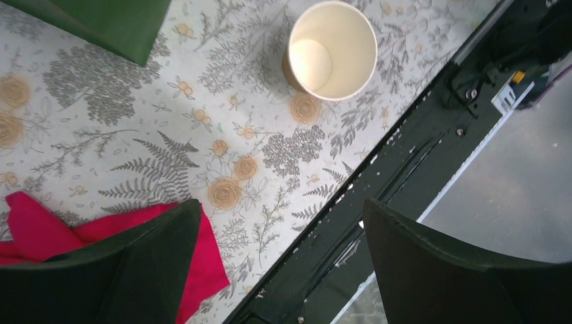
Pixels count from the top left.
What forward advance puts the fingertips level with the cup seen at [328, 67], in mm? That'd be 240 millimeters.
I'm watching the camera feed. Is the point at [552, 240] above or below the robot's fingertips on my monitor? The point at [552, 240] appears below the robot's fingertips in the photo.
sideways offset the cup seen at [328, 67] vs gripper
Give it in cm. Approximately 5.3 centimeters to the right.
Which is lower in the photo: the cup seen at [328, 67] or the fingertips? The fingertips are lower in the photo.
